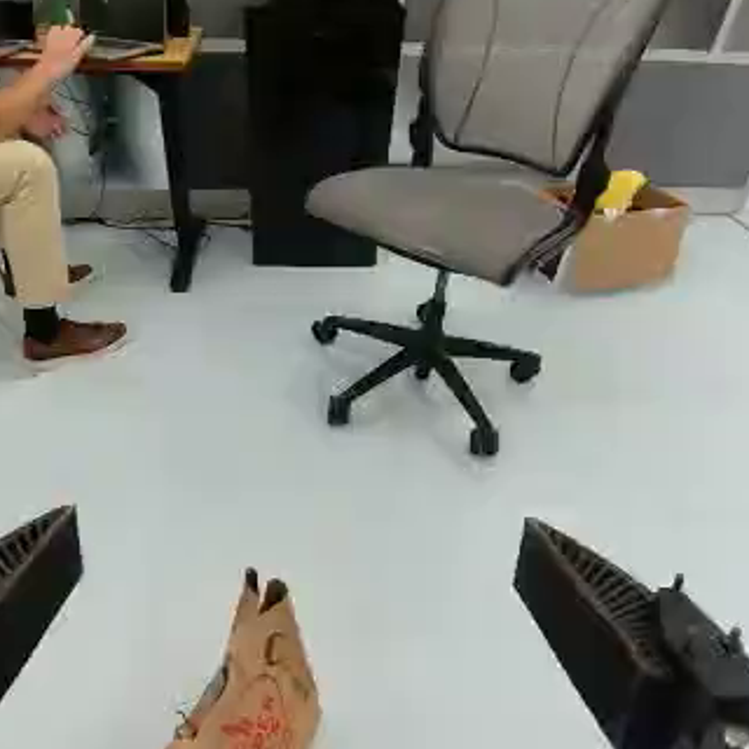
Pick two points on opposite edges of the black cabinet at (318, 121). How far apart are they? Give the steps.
True span ≈ 46.1 cm
Edge pixels: (246, 121), (392, 121)
Span in the image = 392 − 246 = 146 px
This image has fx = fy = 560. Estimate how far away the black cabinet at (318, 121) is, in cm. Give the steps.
Distance = focal length × true span / span in the image = 560 × 46.1 / 146 = 176.8 cm
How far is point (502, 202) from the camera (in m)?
1.211
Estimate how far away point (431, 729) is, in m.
0.929
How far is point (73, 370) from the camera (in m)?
1.627
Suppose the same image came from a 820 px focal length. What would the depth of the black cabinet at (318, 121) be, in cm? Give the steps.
Distance = focal length × true span / span in the image = 820 × 46.1 / 146 = 258.9 cm
